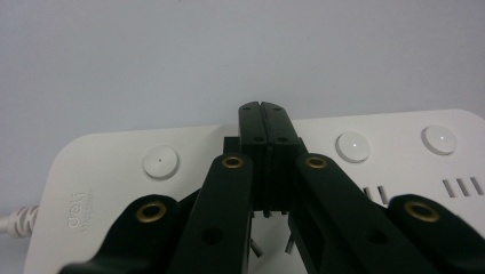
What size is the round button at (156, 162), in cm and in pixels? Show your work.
Real span ≈ 1.4 cm
Endpoints: (143, 162), (177, 162)
Span in pixels = 177 − 143 = 34 px
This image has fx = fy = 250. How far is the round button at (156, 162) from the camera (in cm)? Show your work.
Depth = focal length × real span ÷ span in pixels = 250 × 1.4 ÷ 34 = 10.3 cm
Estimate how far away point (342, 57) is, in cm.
17.9
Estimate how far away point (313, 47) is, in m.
0.18
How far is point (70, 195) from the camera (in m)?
0.10
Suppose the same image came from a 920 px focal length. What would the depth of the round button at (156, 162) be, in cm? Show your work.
Depth = focal length × real span ÷ span in pixels = 920 × 1.4 ÷ 34 = 37.9 cm
